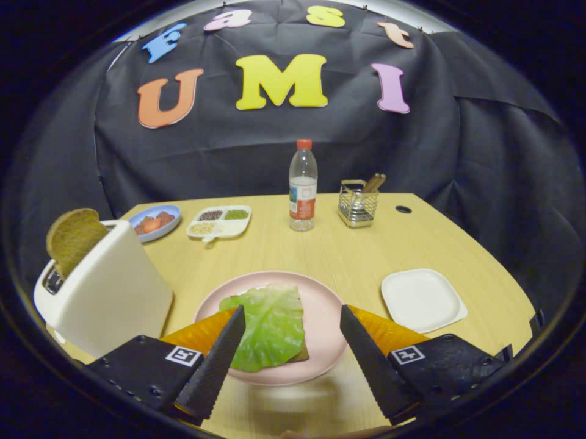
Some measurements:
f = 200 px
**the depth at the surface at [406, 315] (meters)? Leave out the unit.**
0.217

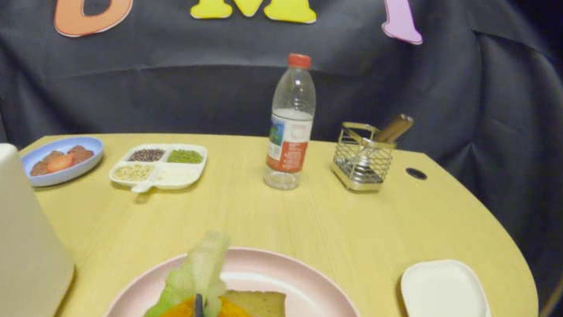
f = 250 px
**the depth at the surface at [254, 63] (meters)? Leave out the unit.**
0.664

